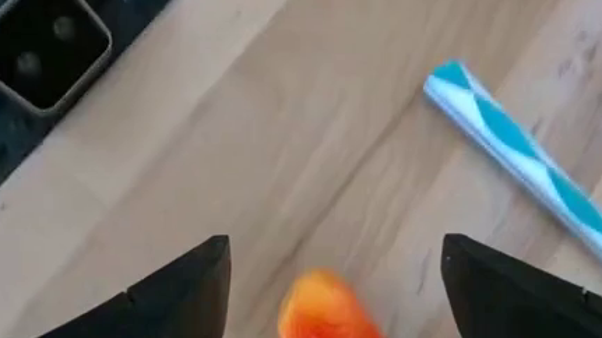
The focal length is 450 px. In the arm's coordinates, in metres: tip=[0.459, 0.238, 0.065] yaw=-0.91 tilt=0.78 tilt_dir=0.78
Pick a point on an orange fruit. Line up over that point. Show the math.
Orange fruit: at (330, 327)
Where the gripper would land: (336, 275)
Error right in the picture ~ -0.002 m
Error up in the picture ~ -0.015 m
Picture right, in the arm's axes = (cos(yaw), sin(yaw)) = (cos(-0.91), sin(-0.91)) = (0.614, -0.790)
Picture up, in the arm's axes = (-sin(yaw), cos(yaw)) = (0.790, 0.614)
Move = error right * picture right + error up * picture up = -0.002 * (0.614, -0.790) + (-0.015) * (0.790, 0.614) = (-0.013, -0.008) m
Goal = tip + move = (0.459, 0.238) + (-0.013, -0.008) = (0.446, 0.230) m
Distance to move = sqrt((-0.013)**2 + (-0.008)**2) = 0.015 m
Lined up before moving (within 0.02 m)? 0.015 < 0.02, so yes
